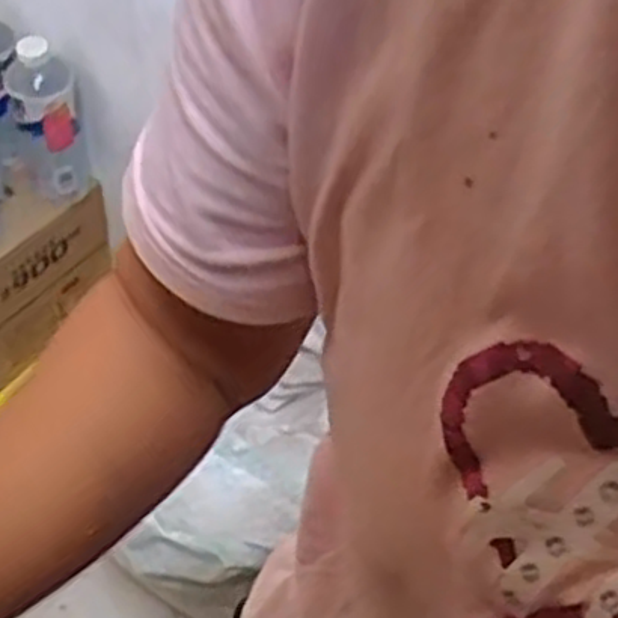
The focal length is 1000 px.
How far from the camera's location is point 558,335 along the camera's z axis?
0.768 ft

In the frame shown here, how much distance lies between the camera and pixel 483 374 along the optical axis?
0.803 ft

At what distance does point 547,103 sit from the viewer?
0.221 meters

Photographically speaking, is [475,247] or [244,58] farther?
[244,58]

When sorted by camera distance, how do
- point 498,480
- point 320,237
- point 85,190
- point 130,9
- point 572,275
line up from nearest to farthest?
point 572,275, point 498,480, point 320,237, point 130,9, point 85,190

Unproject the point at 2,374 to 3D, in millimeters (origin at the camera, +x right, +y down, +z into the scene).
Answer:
(-451, 96, 1433)

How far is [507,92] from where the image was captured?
0.747 ft

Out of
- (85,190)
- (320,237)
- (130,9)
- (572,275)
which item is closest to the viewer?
(572,275)

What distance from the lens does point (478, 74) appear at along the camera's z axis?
23.1 centimetres

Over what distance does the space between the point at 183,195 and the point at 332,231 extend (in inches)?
2.29

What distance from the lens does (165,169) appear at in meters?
0.316

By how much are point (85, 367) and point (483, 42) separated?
0.195 m

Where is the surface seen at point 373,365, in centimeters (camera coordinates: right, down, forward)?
(1.7, 1.6, 27.3)

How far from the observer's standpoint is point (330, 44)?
0.255m

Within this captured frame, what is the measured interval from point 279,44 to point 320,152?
3.0cm

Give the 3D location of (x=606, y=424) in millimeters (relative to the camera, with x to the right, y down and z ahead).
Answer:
(68, 27, 232)

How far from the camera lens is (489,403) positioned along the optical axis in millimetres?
245

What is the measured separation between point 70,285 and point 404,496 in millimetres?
1244

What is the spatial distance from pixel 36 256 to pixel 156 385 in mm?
1049

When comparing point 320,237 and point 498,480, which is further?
point 320,237

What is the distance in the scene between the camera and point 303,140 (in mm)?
274

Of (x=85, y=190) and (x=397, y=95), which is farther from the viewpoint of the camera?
(x=85, y=190)
